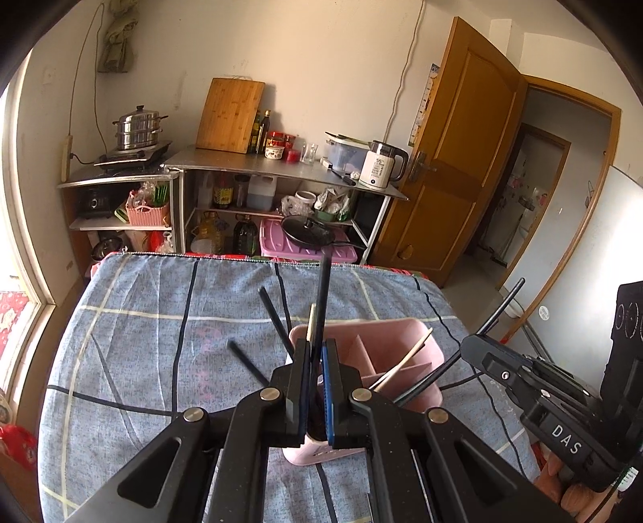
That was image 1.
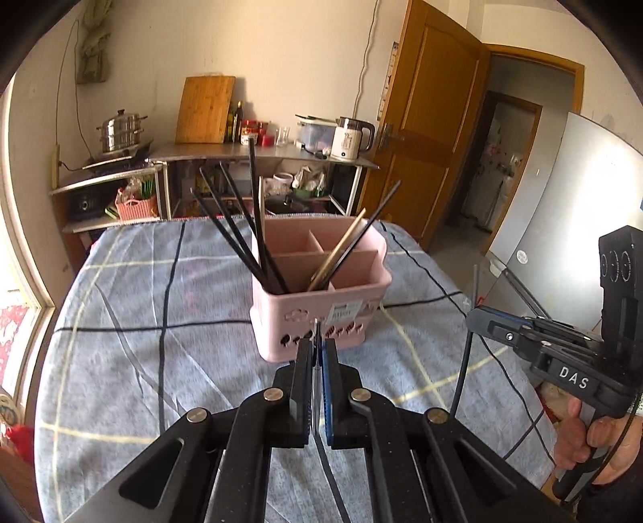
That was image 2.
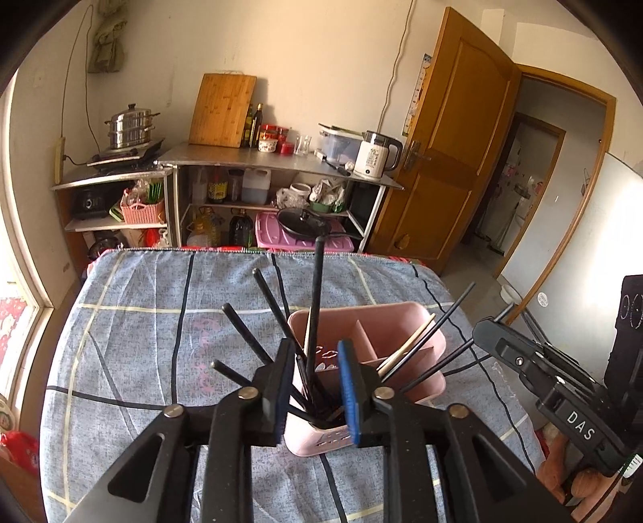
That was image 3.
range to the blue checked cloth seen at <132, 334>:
10.8 inches
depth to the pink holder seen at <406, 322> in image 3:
10.1 inches
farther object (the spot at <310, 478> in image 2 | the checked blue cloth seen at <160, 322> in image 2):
the checked blue cloth seen at <160, 322> in image 2
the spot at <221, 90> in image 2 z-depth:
40.7 inches
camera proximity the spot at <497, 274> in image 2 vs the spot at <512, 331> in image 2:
the spot at <512, 331> in image 2
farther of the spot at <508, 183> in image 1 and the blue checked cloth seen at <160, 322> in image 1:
the spot at <508, 183> in image 1
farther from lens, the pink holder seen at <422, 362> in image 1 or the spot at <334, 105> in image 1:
the spot at <334, 105> in image 1
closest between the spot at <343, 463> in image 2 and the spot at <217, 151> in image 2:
the spot at <343, 463> in image 2
